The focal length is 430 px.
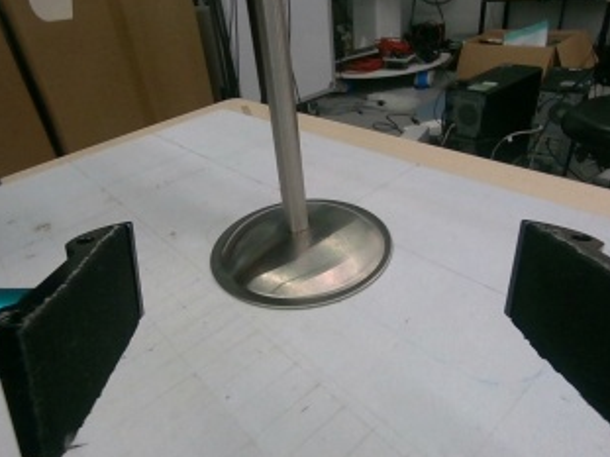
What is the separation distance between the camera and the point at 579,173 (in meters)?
1.500

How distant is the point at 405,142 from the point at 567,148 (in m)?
1.328

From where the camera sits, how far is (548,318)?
0.289 ft

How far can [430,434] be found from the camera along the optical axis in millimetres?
208

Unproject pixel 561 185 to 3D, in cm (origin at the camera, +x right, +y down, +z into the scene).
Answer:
(23.1, -3.9, 39.8)

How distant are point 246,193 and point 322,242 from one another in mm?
138

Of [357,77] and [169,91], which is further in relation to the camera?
[357,77]

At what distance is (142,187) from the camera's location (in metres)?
0.486

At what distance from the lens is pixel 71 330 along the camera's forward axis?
0.232 feet

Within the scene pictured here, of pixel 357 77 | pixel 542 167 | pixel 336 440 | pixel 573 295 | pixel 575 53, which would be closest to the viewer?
pixel 573 295

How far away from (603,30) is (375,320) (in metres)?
2.931

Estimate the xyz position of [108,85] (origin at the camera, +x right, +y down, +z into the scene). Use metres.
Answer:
(-0.796, -0.581, 1.671)

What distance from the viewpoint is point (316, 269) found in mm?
314

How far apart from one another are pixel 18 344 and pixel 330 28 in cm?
310.7

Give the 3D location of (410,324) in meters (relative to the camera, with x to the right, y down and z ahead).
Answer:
(0.065, 0.059, 0.269)

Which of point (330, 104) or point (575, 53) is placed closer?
point (575, 53)

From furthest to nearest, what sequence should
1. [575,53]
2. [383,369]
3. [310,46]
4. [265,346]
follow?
[310,46]
[575,53]
[265,346]
[383,369]

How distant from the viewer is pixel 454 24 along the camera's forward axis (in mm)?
3210

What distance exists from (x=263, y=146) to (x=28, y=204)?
29.1 cm

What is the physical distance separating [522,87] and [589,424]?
5.674 feet

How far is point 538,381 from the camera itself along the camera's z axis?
228 millimetres

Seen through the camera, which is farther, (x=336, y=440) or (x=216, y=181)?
(x=216, y=181)

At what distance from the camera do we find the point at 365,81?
3.238m
